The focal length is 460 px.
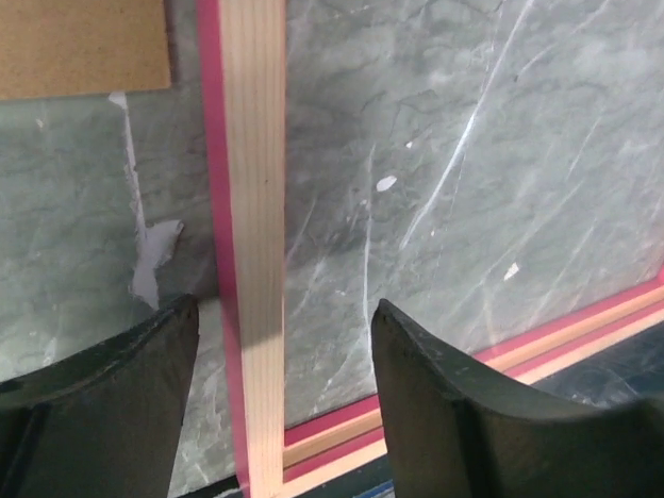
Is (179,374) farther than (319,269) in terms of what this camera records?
No

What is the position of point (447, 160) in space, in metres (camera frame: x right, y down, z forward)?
(0.043, -0.033, 0.176)

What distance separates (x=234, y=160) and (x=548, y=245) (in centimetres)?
18.5

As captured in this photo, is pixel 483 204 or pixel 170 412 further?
pixel 483 204

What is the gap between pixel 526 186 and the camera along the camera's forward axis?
0.685ft

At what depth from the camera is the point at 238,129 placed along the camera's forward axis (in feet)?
0.383

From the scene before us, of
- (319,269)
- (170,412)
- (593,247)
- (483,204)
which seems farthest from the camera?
(593,247)

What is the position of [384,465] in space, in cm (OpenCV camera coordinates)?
(3.1, 12.8, 27.2)

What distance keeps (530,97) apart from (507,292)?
104 mm

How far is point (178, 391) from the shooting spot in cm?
12.2

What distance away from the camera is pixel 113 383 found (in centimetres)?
8.0

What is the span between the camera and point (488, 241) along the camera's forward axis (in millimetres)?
215

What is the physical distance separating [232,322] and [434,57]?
10.9 centimetres

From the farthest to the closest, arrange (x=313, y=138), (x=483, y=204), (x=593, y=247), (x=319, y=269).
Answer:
(x=593, y=247) → (x=483, y=204) → (x=319, y=269) → (x=313, y=138)

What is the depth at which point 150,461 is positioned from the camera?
0.100 metres

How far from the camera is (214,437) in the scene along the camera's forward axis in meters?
0.188

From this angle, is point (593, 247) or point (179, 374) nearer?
point (179, 374)

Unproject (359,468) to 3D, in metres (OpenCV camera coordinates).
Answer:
(0.015, 0.124, 0.260)

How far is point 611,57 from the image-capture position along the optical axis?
7.66 inches

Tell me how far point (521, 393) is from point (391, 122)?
4.00 inches

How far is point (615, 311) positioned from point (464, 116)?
21.8cm

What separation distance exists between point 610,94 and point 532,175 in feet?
0.157

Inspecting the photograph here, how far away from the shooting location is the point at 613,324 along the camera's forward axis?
0.314 meters
